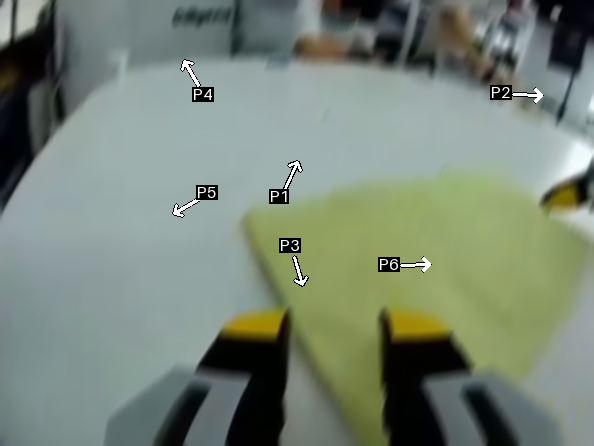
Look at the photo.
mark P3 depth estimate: 6.9 in
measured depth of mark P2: 102.3 in
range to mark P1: 11.6 in
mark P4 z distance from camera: 79.0 in
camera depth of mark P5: 8.6 in
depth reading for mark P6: 7.6 in
